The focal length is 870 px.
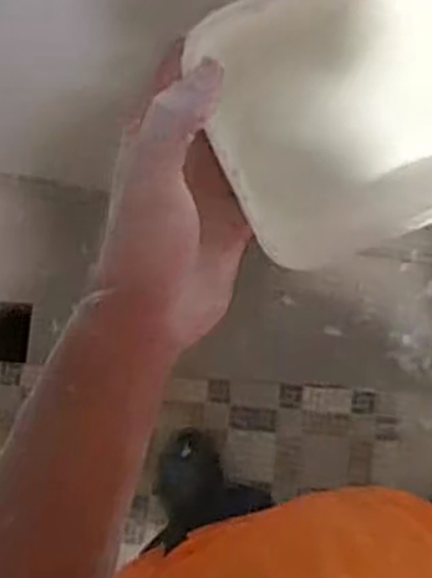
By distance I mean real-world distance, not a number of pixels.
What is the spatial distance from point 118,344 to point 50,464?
0.069 metres

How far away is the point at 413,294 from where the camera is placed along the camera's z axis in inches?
58.27

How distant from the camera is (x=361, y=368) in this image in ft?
4.927

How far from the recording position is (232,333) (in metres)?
1.500

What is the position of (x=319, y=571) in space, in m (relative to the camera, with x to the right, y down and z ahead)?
(0.051, 0.137, 0.425)

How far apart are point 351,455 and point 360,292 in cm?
28.0

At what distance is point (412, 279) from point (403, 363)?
5.69 inches

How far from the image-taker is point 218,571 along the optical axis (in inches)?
18.85

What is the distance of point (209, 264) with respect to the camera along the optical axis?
41.2 centimetres

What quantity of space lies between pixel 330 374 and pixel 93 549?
3.652 ft

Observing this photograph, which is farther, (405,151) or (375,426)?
(375,426)

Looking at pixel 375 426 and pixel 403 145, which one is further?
pixel 375 426

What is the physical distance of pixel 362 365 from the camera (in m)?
1.502

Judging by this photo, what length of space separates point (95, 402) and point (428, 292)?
115.5 centimetres

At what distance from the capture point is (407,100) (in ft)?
1.466

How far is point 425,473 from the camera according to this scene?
1.482m

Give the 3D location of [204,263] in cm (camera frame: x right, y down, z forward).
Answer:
(-0.5, -1.2, 40.8)

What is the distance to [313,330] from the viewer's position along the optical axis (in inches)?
59.22

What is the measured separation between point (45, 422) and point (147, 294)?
0.080 m

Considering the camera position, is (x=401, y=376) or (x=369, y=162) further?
(x=401, y=376)

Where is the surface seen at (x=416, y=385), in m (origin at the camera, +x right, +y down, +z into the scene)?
(0.345, 0.166, 1.490)
